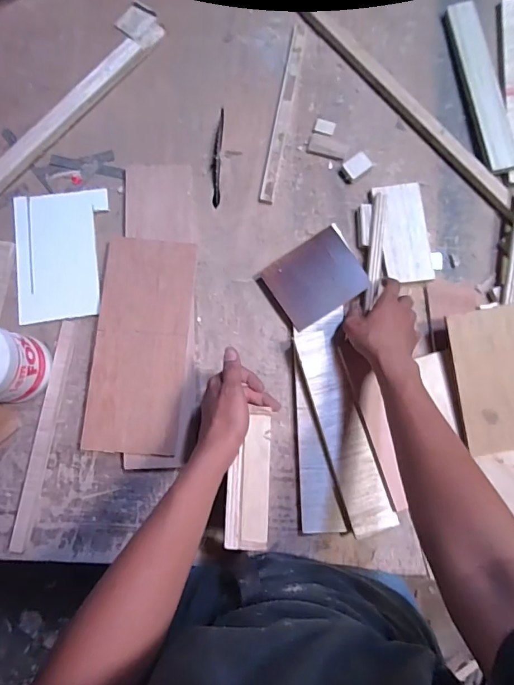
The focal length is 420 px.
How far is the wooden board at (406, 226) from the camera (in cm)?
64.4
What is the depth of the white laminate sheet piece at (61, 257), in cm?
63.6
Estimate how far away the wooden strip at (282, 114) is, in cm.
67.6
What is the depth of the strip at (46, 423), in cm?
59.2
